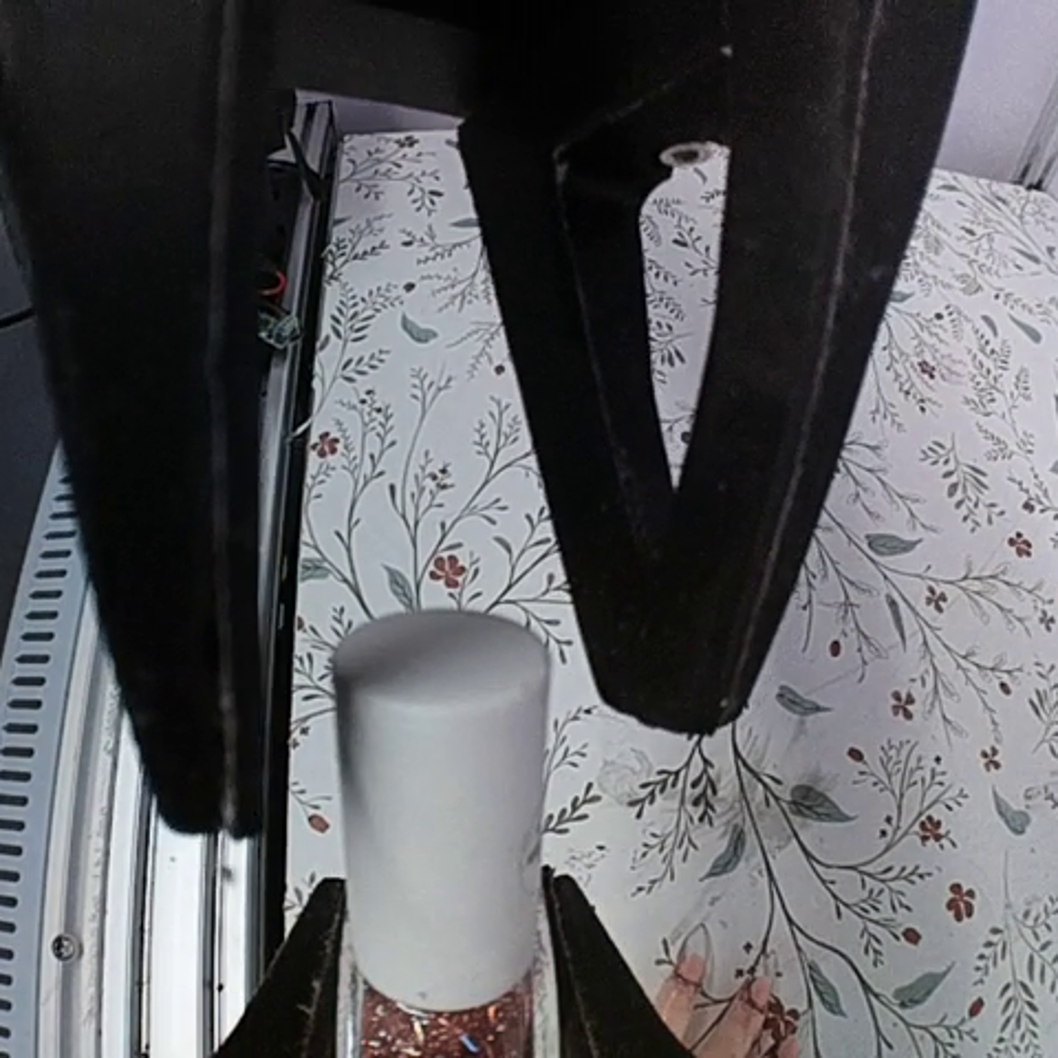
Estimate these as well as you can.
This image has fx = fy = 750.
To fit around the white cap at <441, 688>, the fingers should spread 2.3 centimetres.
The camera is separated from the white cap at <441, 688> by 7.5 centimetres.
